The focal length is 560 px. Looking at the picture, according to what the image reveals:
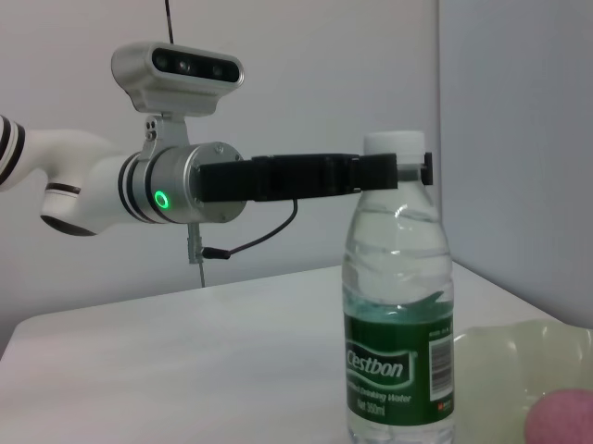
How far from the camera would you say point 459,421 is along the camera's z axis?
16.83 inches

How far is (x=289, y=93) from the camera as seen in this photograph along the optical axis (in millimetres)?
768

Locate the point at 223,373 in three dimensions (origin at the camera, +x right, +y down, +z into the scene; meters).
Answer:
(-0.078, 0.149, 0.558)

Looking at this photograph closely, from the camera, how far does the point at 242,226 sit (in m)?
0.81

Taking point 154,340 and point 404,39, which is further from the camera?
point 404,39

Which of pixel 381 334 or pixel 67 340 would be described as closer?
pixel 381 334

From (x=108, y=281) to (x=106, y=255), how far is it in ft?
0.12

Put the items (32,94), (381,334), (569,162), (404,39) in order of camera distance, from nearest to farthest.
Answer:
(381,334) < (569,162) < (32,94) < (404,39)

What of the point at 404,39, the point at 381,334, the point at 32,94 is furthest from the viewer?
the point at 404,39

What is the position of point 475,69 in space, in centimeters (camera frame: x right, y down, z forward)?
(22.2, -19.8, 72.6)

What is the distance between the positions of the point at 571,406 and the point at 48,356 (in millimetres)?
514

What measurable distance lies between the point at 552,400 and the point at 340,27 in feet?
1.83

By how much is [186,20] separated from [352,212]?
349 millimetres

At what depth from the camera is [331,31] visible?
30.15 inches

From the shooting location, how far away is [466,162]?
77.3 centimetres

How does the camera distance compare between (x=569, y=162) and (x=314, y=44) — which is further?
(x=314, y=44)

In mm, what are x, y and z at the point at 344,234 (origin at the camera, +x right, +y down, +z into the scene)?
(63, 16, 845)

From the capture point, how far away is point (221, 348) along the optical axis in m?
0.61

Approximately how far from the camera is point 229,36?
73.4cm

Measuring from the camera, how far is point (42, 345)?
64.1 cm

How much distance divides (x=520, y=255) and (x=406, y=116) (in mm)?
258

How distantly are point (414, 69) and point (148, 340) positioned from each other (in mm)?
512

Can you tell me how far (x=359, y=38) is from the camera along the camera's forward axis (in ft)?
2.55
